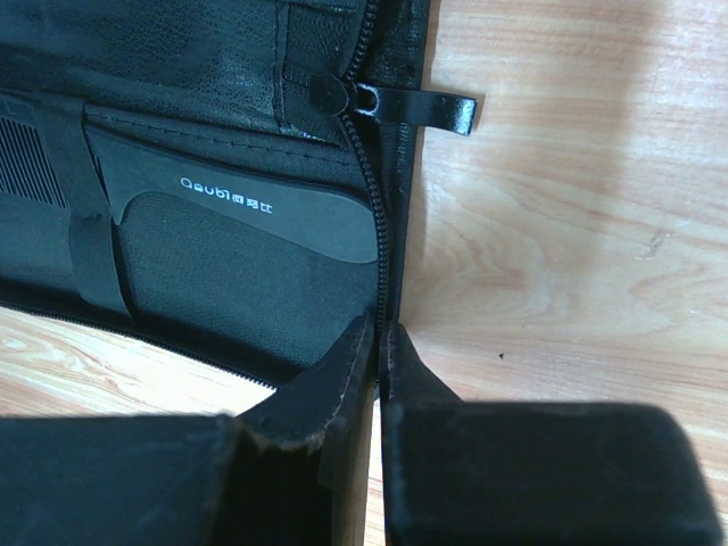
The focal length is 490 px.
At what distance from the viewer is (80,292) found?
8.02 inches

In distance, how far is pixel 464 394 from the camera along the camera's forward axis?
15.6 cm

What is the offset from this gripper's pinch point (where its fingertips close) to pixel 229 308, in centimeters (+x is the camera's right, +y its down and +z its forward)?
(-5.2, -0.5, 2.6)

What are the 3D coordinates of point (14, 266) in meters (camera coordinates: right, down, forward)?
(-0.148, -0.003, 0.216)

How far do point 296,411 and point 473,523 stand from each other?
0.053 meters

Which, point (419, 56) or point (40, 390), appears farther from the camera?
point (40, 390)

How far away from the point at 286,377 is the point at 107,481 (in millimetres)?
150

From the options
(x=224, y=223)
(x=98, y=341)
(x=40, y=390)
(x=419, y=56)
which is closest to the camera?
(x=419, y=56)

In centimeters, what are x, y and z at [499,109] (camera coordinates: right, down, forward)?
(3.2, -3.8, 11.1)

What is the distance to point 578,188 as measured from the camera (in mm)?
112

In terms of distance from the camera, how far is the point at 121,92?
149 mm

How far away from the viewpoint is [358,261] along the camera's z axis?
0.468 feet

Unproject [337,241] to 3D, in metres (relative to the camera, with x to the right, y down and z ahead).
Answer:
(-0.007, -0.009, 0.142)

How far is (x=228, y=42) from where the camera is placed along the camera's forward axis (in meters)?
0.126

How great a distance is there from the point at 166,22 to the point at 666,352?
0.158 meters

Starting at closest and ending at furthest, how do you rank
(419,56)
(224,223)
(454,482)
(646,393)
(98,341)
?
(454,482), (419,56), (646,393), (224,223), (98,341)

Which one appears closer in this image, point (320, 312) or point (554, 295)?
point (554, 295)

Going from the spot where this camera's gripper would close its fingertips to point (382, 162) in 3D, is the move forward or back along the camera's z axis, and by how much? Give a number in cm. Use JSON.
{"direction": "back", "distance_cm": 2.3}

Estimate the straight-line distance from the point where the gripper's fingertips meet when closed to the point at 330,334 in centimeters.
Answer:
2.0

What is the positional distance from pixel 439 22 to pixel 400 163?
0.110 feet

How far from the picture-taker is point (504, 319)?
0.137 m

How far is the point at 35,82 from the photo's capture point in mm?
160

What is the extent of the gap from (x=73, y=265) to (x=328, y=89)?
13.5 cm

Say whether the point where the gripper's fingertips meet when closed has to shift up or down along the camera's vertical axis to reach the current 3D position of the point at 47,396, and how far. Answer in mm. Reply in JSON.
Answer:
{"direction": "down", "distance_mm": 48}

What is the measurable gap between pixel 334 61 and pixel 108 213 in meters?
0.104

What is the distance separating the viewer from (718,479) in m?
0.135
